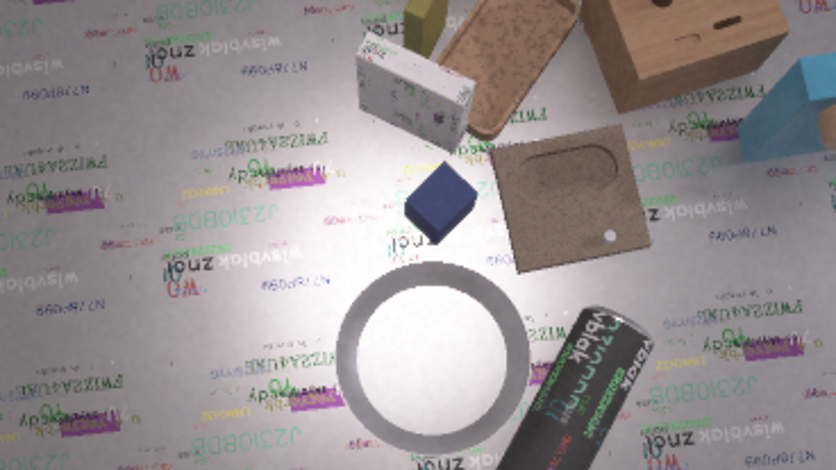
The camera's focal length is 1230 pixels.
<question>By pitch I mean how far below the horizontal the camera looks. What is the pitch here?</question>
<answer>77°</answer>
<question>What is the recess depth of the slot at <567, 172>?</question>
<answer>0.3 inches</answer>
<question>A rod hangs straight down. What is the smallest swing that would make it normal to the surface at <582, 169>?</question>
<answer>0°</answer>
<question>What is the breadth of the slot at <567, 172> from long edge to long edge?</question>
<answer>1.3 inches</answer>
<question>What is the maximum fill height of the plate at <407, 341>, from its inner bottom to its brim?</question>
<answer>0.7 inches</answer>
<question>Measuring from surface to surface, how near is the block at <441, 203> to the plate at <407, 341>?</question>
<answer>0.5 inches</answer>
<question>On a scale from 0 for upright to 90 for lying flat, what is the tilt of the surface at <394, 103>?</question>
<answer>0°</answer>
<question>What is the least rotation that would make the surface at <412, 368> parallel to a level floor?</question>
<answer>0°</answer>
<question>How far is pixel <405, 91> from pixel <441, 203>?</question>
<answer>3.1 inches</answer>
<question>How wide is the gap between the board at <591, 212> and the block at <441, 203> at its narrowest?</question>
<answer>0.8 inches</answer>
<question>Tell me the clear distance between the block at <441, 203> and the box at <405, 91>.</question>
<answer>0.8 inches</answer>
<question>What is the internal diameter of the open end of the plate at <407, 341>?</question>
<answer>5.2 inches</answer>
